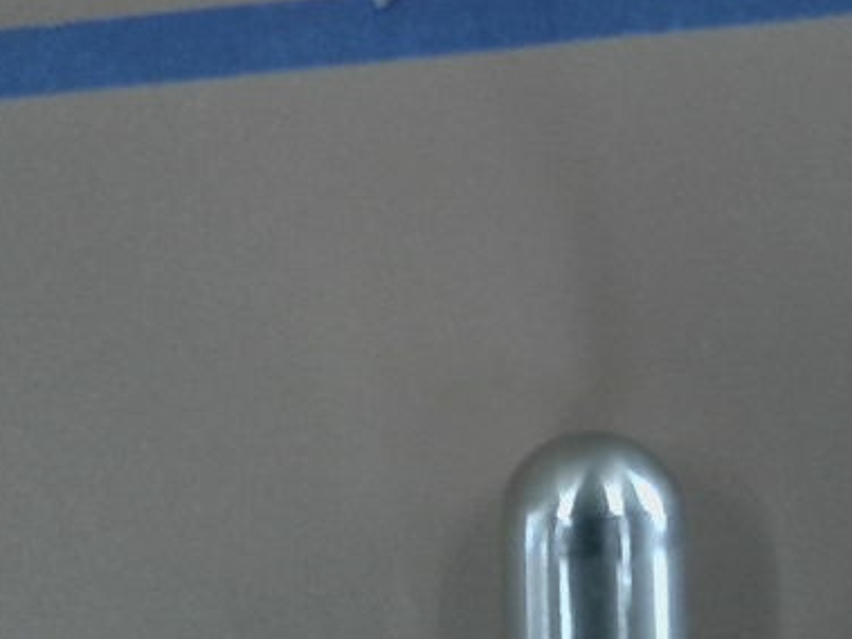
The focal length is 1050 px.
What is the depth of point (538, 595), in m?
0.147
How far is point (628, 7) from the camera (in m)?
0.148
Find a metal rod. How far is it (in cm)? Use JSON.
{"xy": [592, 516], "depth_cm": 14.7}
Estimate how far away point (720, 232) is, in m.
0.151
